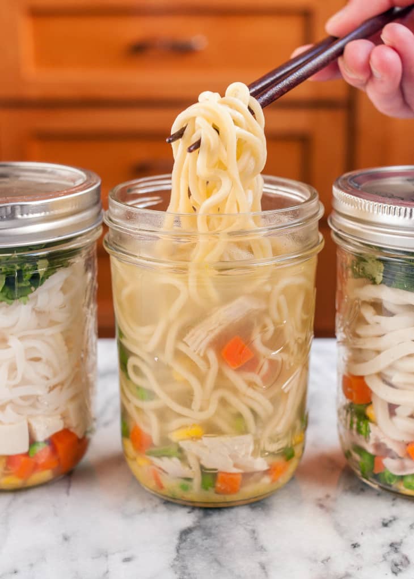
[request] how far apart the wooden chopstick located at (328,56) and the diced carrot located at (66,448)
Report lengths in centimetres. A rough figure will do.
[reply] 21
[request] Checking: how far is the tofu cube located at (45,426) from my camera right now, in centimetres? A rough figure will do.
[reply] 46
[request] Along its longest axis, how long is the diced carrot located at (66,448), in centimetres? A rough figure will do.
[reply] 2
